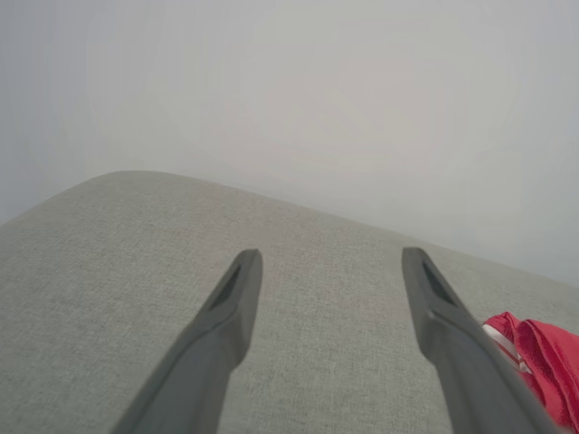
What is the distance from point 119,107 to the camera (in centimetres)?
63.2

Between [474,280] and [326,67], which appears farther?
[326,67]

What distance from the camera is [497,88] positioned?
0.500 meters

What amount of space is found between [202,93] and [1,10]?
34.3 centimetres

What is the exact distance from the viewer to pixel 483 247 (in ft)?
2.089

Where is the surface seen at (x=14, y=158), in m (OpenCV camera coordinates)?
(-0.517, -0.111, 0.718)

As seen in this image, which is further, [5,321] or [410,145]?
[410,145]

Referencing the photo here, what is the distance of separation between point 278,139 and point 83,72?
0.338 metres

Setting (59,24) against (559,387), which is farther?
(59,24)

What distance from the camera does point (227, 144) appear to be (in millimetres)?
628

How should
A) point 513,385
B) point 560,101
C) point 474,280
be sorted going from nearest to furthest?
point 513,385 < point 474,280 < point 560,101

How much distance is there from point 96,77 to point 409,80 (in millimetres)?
510

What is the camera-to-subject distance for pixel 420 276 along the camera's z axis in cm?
8.5

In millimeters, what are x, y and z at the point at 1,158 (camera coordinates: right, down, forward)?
(-548, -112, 727)

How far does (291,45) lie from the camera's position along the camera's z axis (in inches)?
20.86

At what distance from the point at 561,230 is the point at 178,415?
740 mm

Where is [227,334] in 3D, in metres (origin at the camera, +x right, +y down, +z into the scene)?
(-0.014, 0.027, 0.085)

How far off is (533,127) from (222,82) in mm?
507

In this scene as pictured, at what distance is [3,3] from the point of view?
0.582 metres

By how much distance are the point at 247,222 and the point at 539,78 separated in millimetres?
483

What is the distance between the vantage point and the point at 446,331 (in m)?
0.071

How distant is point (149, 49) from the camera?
0.574 m

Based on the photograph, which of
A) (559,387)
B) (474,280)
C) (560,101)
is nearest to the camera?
(559,387)
